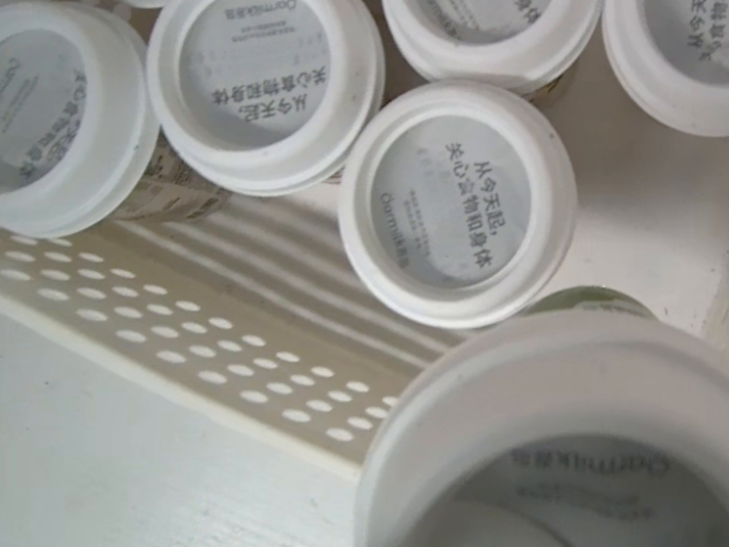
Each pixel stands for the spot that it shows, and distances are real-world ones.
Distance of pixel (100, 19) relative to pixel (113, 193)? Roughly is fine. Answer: Around 2 inches
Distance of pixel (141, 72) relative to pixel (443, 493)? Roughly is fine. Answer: Around 8 inches
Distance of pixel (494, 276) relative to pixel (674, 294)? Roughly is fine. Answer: Around 4 inches
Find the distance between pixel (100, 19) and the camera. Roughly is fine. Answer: Around 10 inches
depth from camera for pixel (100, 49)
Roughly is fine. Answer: Around 9 inches
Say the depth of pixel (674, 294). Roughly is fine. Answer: Around 10 inches
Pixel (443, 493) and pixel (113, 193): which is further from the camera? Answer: Pixel (113, 193)
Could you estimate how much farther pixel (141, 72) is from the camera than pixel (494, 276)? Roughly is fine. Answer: Around 2 inches
